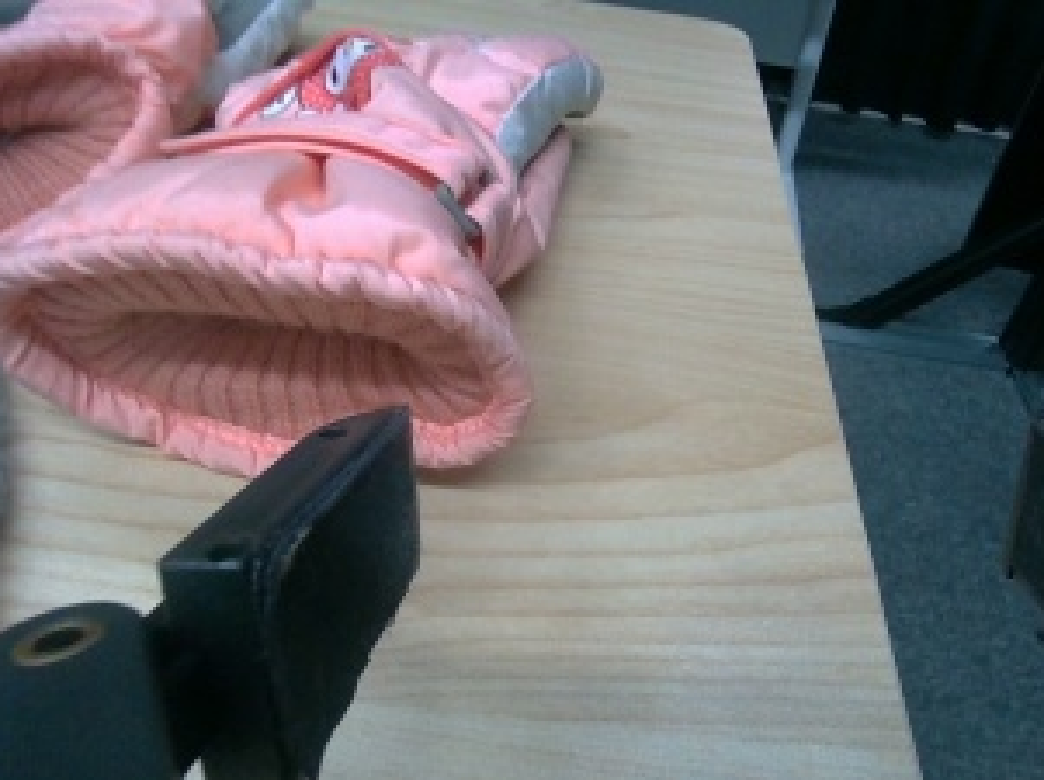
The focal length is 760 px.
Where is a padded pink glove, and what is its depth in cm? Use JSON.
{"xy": [247, 296], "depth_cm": 12.7}
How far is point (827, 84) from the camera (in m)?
2.02
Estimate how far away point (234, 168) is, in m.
0.13
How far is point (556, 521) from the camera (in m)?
0.16
